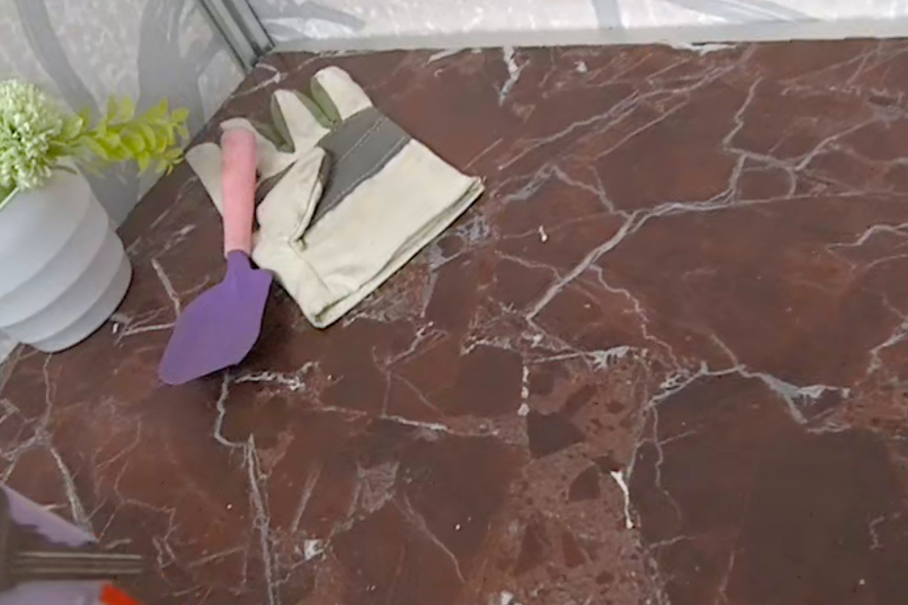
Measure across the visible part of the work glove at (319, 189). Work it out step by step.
Actual size ≈ 13.1 cm
Opposite edges: (250, 254), (391, 122)
Size in pixels = sqrt((391 - 250)^2 + (254 - 122)^2) = 193 px
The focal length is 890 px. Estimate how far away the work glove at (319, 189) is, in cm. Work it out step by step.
Distance from the camera = focal length * actual size / size in pixels = 890 * 13.1 / 193 = 60.4 cm
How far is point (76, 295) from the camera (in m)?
0.621
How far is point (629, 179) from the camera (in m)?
0.498
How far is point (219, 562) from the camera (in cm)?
45.3
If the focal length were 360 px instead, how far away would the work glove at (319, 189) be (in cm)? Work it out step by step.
Distance from the camera = focal length * actual size / size in pixels = 360 * 13.1 / 193 = 24.4 cm
